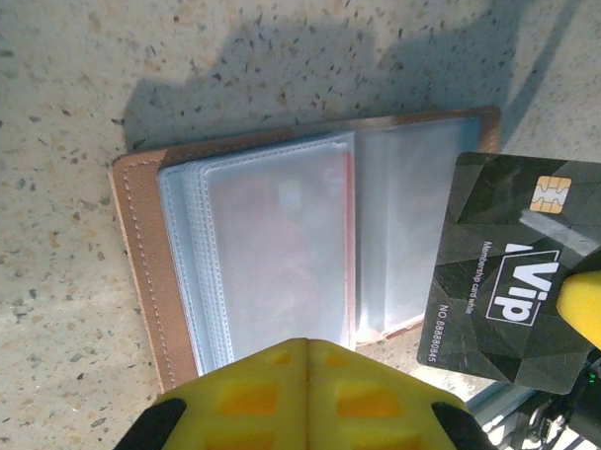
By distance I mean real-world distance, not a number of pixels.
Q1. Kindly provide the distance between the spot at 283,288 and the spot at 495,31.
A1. 15.4 centimeters

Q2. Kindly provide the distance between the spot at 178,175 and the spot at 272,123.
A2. 3.8 centimeters

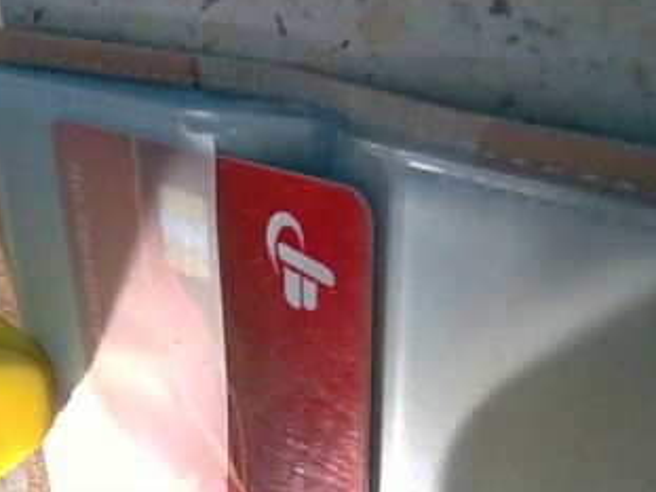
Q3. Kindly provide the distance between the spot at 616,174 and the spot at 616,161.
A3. 0.1 centimeters

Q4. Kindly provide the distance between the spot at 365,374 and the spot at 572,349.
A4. 2.3 centimeters

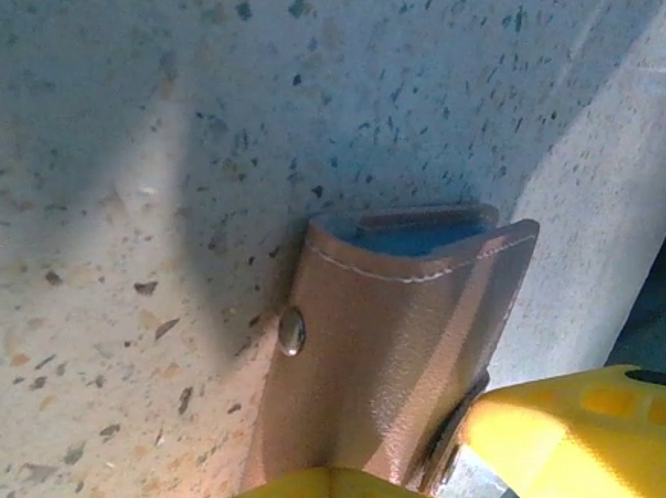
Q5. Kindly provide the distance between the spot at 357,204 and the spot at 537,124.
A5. 7.9 centimeters

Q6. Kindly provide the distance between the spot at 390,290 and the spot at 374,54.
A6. 3.4 centimeters

